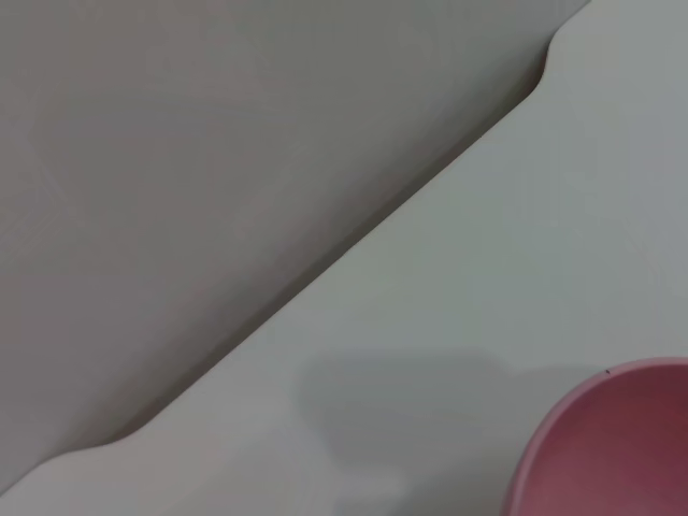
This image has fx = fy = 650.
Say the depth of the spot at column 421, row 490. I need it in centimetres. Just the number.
29.8
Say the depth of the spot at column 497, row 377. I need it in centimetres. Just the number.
31.7
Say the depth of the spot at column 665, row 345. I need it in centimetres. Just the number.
30.7
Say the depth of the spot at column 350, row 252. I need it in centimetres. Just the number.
37.5
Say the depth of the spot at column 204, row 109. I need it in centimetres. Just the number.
27.8
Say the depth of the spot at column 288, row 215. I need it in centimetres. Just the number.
36.0
